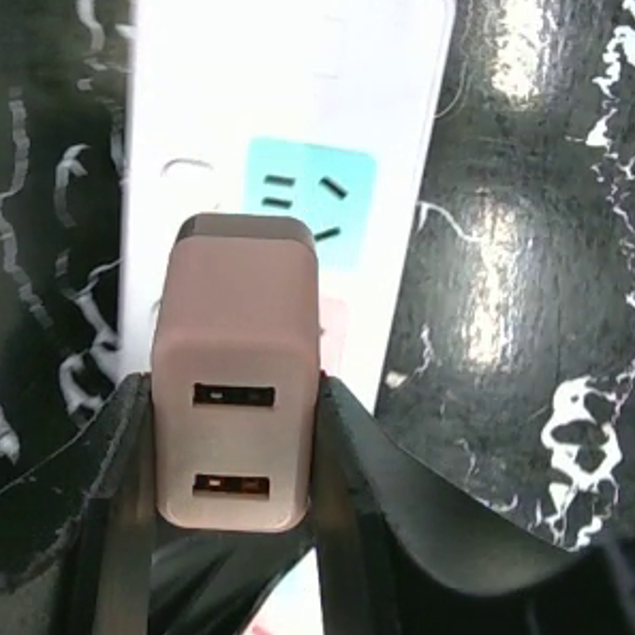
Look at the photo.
Say which is more distant from the camera: the teal outlet at (317, 184) or the plug at (238, 332).
(a) the teal outlet
(b) the plug
-> (a)
Need the plug at (238, 332)'s length.
(a) 0.018 m
(b) 0.011 m
(c) 0.030 m
(d) 0.052 m
-> (d)
Planning a pinch grasp on the plug at (238, 332): how wide is it?
(a) 0.011 m
(b) 0.005 m
(c) 0.025 m
(d) 0.002 m
-> (c)
Measure the plug at (238, 332) to the teal outlet at (317, 184), straight line.
(a) 0.040 m
(b) 0.104 m
(c) 0.065 m
-> (b)
